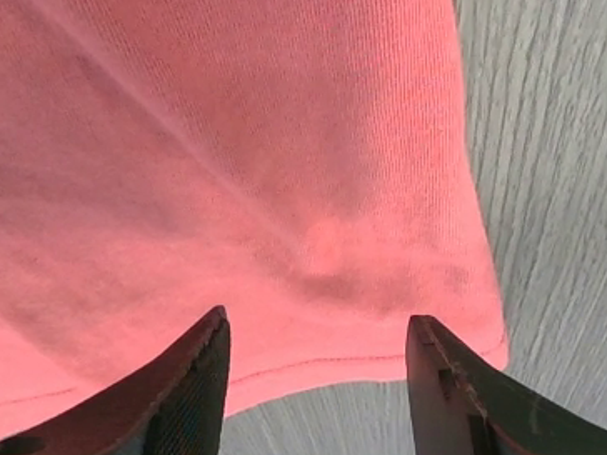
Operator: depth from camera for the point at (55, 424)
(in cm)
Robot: 8.5
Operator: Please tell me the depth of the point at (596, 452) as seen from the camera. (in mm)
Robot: 67
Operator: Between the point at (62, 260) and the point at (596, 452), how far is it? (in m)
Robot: 0.140
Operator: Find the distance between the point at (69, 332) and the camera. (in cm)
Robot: 19.8
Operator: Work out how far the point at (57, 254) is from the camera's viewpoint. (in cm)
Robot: 16.9
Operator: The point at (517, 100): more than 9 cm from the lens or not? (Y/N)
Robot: Y
